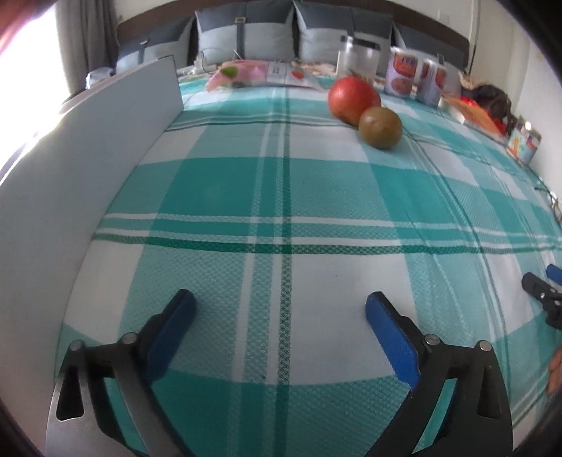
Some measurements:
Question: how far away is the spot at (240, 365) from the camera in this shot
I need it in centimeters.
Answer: 9.3 cm

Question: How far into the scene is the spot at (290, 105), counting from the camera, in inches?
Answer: 10.8 in

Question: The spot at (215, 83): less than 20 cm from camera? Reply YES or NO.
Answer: NO

